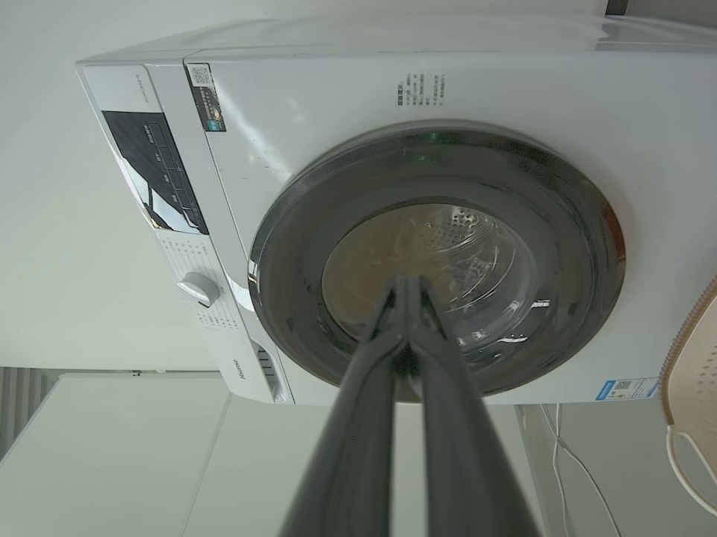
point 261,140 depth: 40.8 cm.
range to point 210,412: 148.3 cm.
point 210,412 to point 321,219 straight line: 131.9 cm.
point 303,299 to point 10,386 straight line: 187.1 cm.
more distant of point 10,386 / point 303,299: Point 10,386.
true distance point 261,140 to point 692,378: 64.2 cm.
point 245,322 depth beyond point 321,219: 17.6 cm.
